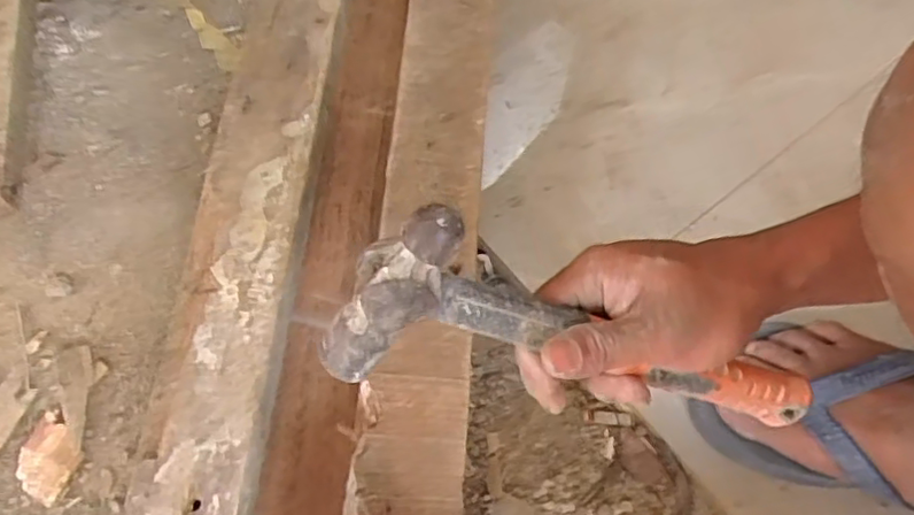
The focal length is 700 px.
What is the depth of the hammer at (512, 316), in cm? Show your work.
Opposite edges: (323, 338), (812, 387)
Actual span across the line of sight ≈ 24.0 cm
Span in the image = √((812 − 323)² + (387 − 338)²) = 491 px
Distance = focal length × actual span / span in the image = 700 × 24.0 / 491 = 34.2 cm
